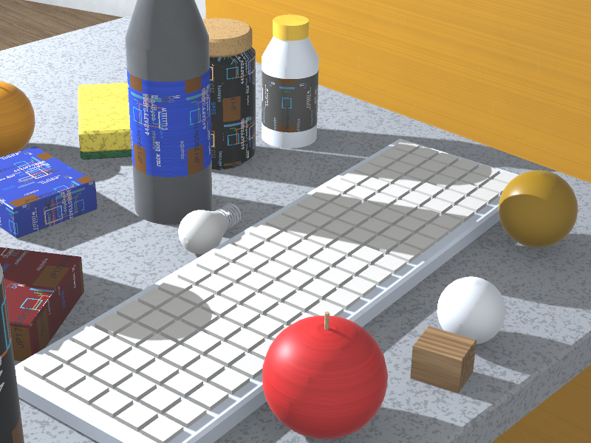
the block at pixel 442,359 how wide
Options: 0.08 m | 0.04 m
0.04 m
Teleop here, how wide is the bulb so I can set the jaws in metres? A rough figure will do.
0.03 m
Please compare the block at pixel 442,359 and the box at pixel 41,192 and say which is nearer to the camera.
Options: the box | the block
the block
